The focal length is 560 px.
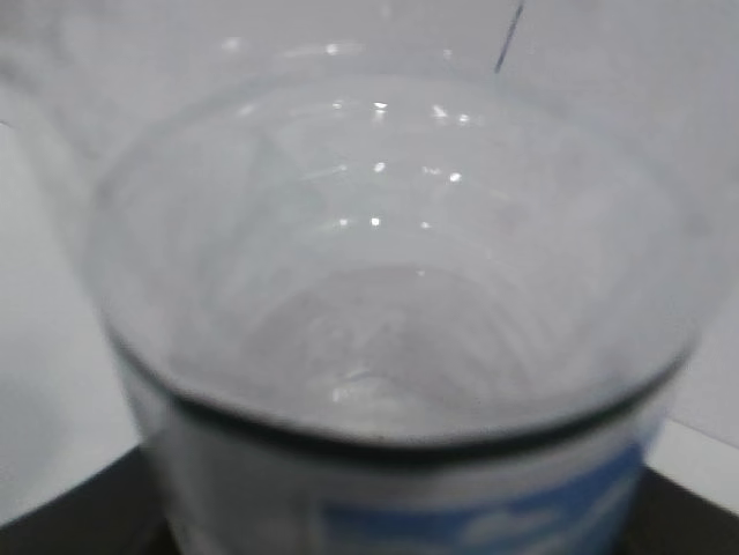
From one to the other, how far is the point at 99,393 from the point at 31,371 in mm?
52

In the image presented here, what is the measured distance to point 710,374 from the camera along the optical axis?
471 mm

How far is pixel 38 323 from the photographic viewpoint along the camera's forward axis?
44.0cm

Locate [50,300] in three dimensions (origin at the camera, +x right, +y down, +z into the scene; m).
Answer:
(-0.261, 0.035, 0.464)

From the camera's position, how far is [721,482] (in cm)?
44.5

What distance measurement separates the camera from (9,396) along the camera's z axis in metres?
0.382

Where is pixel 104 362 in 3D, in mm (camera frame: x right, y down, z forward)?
(-198, 78, 423)

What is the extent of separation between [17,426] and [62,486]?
0.191 ft

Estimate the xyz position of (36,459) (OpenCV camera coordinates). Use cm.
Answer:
(-20.5, 12.4, 34.9)

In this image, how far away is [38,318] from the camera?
44.5cm

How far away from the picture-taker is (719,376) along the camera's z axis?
0.469 meters

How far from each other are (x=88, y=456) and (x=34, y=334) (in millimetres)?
125

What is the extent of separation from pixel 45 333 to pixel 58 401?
0.233 feet

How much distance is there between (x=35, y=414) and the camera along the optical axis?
1.228 ft

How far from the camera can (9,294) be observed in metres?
0.458

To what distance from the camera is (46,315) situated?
0.449m
